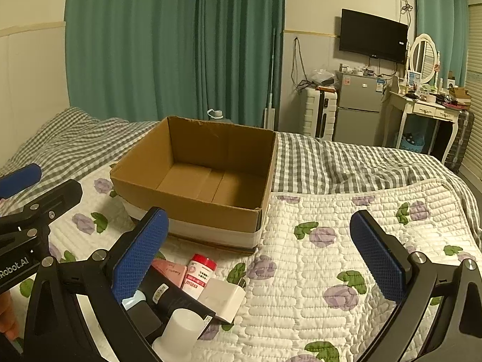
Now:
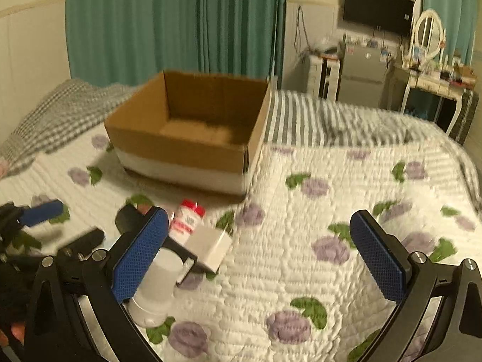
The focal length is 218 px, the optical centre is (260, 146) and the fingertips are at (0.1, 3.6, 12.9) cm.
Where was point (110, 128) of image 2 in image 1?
[115, 180]
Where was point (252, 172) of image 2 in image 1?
[262, 226]
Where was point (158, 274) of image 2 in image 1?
[178, 331]
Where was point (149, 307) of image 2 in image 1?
[171, 360]
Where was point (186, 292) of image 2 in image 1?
[203, 342]
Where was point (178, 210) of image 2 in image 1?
[189, 264]
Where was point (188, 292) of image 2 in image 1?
[205, 342]
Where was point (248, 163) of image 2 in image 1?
[261, 223]
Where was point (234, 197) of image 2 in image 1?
[244, 249]
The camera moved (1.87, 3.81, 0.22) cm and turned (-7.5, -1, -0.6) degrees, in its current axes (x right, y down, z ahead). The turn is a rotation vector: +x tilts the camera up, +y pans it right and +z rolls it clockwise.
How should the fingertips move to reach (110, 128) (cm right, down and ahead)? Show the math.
Same point in image 1: (115, 180)
Lens distortion: too large to triangulate
Depth: about 25.4 cm
Right of the camera: about -21.2 cm
Down from the camera: about -2.6 cm
Offset = (right, down, depth) - fingertips = (-21.2, -2.6, 25.4) - (0.1, 3.6, 12.9) = (-21.3, -6.2, 12.5) cm
Would closing now pinch that exact spot? no
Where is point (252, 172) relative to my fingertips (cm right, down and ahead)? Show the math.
Same point in image 1: (262, 226)
Lens distortion: too large to triangulate
Depth: about 30.4 cm
Right of the camera = (x - centre x) * depth / focal length = (252 - 260) * 30.4 / 218 = -1.1 cm
Down from the camera = (y - centre y) * depth / focal length = (172 - 146) * 30.4 / 218 = 3.6 cm
Offset = (right, down, depth) - fingertips = (-1.1, 3.6, 30.4) - (0.1, 3.6, 12.9) = (-1.2, 0.0, 17.5) cm
Would closing now pinch that exact spot? no
